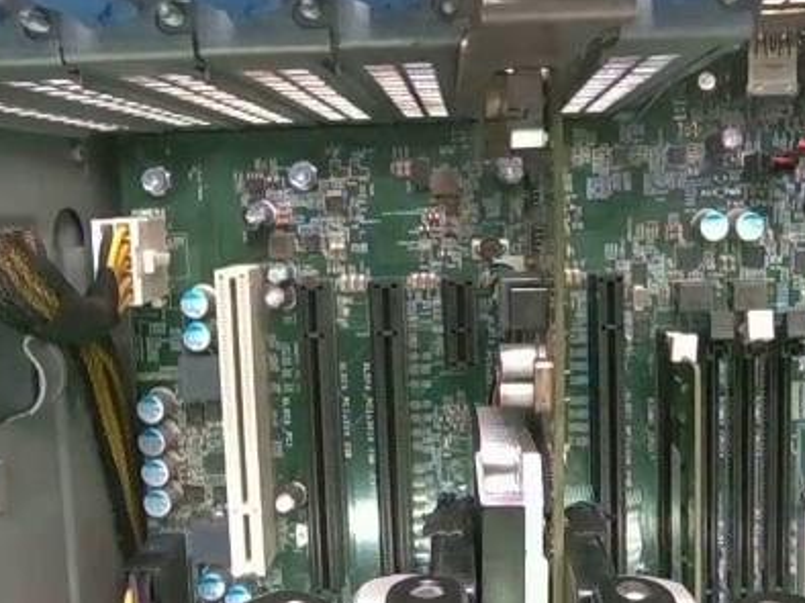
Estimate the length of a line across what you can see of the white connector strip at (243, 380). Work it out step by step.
Actual size ~ 8.5 cm
Edge pixels: (239, 266), (252, 572)
Size in the image = sqrt((252 - 239)**2 + (572 - 266)**2) = 306 px
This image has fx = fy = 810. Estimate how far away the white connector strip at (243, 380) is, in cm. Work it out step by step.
Depth = focal length * actual size / size in the image = 810 * 8.5 / 306 = 22.5 cm
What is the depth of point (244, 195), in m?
0.228
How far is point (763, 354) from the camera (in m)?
0.219
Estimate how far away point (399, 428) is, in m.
0.231
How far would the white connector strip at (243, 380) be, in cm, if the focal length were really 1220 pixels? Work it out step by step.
Depth = focal length * actual size / size in the image = 1220 * 8.5 / 306 = 33.9 cm
